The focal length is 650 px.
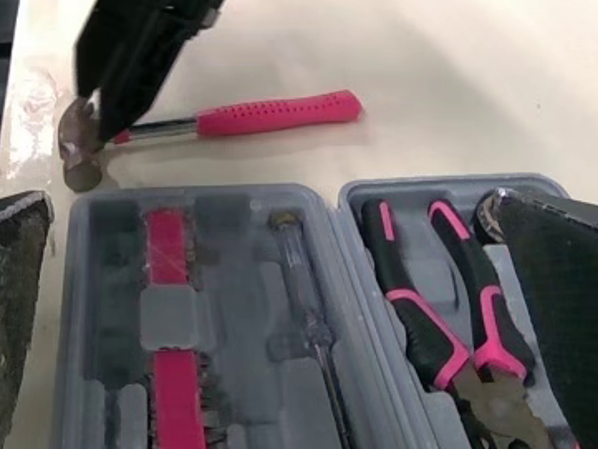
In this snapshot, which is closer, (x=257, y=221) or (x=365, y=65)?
(x=257, y=221)

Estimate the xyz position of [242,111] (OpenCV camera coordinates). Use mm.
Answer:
(-33, -65, 371)

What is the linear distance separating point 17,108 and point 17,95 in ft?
0.050

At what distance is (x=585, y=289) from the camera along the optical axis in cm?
8.3

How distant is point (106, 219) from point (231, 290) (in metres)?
0.070

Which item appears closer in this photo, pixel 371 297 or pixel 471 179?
pixel 371 297

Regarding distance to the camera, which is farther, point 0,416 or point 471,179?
point 471,179

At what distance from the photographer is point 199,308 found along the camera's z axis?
26.1cm

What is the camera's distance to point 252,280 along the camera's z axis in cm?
28.2

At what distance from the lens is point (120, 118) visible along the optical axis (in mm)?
313

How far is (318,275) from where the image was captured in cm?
28.8

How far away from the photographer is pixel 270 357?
255 millimetres

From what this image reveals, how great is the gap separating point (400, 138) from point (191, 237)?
6.34 inches

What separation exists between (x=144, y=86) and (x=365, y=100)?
16.4 cm

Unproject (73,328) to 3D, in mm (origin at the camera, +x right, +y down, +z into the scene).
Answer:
(-88, 41, 247)

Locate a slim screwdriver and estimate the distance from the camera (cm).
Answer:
(318,355), 26.0 cm

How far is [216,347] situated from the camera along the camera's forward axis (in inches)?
9.95

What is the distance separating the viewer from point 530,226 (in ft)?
0.317
